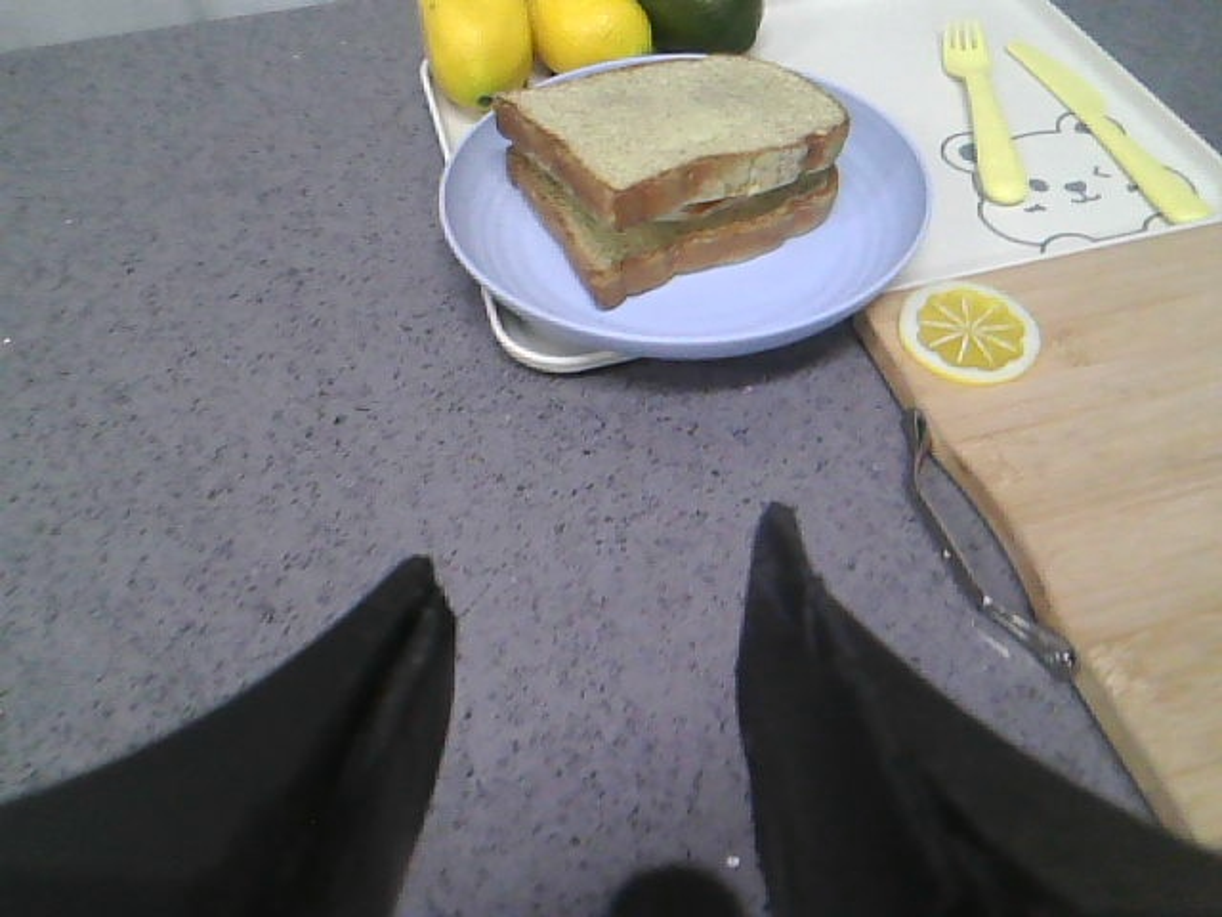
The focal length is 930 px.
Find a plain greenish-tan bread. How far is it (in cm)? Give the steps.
Location: (663, 138)
Edges: (539, 167), (838, 100)
Apparent size = √((838 − 539)² + (167 − 100)²) = 306 px
Actual size ≈ 14.1 cm
Distance = focal length × actual size ÷ apparent size = 930 × 14.1 ÷ 306 = 42.9 cm
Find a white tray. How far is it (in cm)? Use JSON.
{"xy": [816, 37], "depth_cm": 57.1}
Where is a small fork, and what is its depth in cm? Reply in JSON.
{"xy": [965, 48], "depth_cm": 55.0}
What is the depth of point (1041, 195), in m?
0.474
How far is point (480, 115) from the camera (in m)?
0.526
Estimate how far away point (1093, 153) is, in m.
0.494
